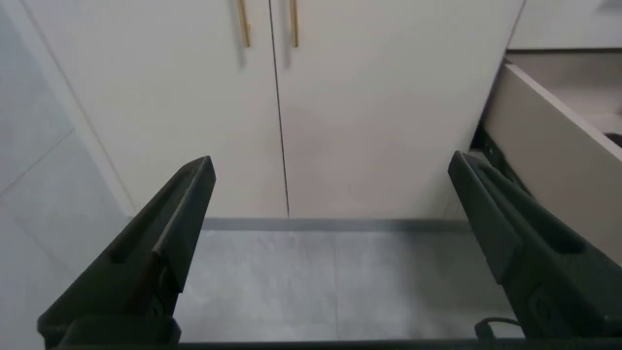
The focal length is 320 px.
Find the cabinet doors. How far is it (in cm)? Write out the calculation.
Location: (369, 87)
Edge pixels: (281, 109), (482, 109)
Size in pixels = 482 - 281 = 201 px
Actual size ~ 40.3 cm
Depth = focal length * actual size / size in pixels = 320 * 40.3 / 201 = 64.2 cm
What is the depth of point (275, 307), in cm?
77.9
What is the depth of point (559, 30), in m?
0.531
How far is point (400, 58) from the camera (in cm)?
56.4
